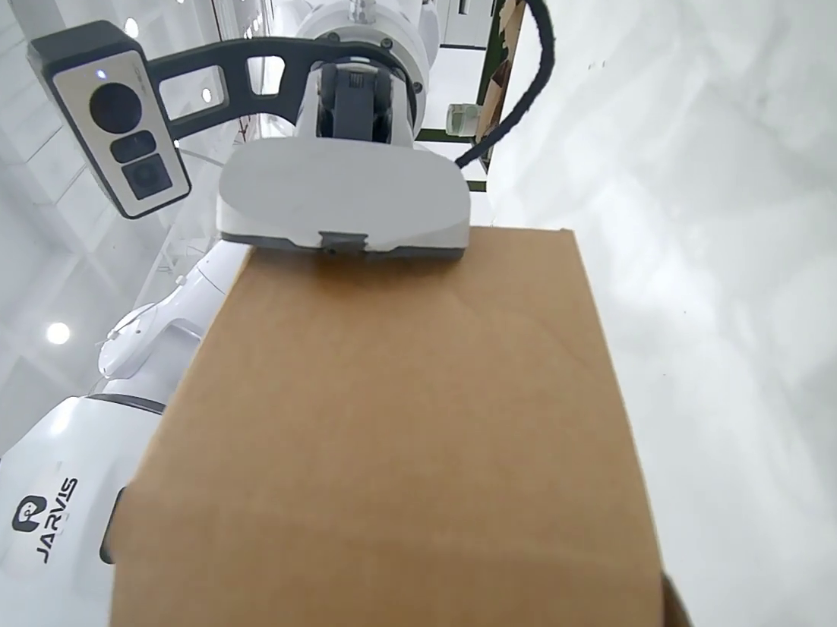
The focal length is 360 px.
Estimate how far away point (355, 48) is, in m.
0.164
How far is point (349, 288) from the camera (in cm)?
7.9
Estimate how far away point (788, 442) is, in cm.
16.2
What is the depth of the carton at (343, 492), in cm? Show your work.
Physical size ≈ 8.0 cm
Edges: (124, 492), (645, 492)
Apparent size = 645 − 124 = 521 px
Depth = focal length × physical size ÷ apparent size = 360 × 8.0 ÷ 521 = 5.5 cm
